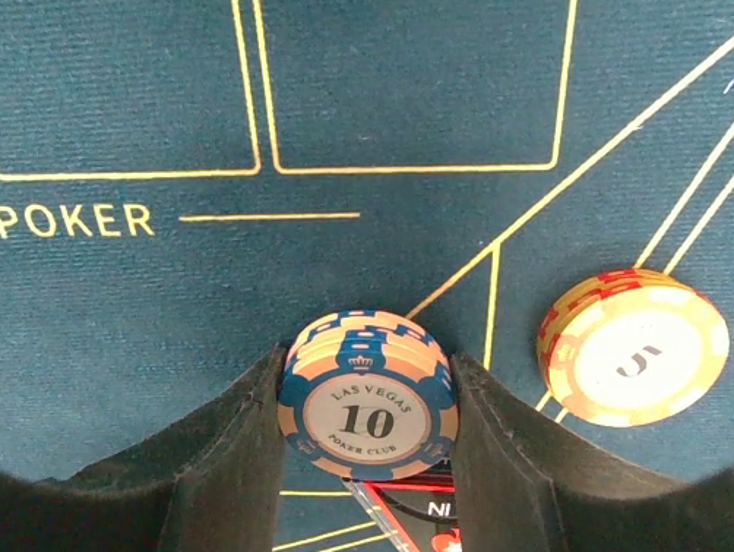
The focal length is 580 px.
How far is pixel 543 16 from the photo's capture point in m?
0.107

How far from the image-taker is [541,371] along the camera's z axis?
146 millimetres

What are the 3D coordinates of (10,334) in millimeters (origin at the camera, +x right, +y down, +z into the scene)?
(-92, 15, 148)

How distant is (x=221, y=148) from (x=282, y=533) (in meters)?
0.127

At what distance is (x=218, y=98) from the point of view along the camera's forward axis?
117 mm

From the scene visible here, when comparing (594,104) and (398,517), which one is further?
(398,517)

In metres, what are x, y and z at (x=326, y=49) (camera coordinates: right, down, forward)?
(-0.008, -0.044, 0.112)

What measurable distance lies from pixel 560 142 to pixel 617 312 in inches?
1.51

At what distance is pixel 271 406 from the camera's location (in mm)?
118

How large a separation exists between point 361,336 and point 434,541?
0.086 m

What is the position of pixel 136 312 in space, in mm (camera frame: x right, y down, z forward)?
(-58, 9, 144)

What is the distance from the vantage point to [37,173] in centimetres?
12.7

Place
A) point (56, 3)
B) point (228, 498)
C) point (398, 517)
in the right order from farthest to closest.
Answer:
point (398, 517), point (56, 3), point (228, 498)

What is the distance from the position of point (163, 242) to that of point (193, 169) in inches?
0.80

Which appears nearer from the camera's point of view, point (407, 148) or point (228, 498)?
point (228, 498)

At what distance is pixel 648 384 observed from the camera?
0.431 ft

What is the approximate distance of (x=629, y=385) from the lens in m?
0.131

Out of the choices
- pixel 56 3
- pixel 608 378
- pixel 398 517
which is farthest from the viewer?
pixel 398 517

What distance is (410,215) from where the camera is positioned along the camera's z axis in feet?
0.420

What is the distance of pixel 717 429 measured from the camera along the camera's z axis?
0.155 meters

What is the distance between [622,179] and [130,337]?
0.406 feet

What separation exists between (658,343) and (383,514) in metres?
0.091
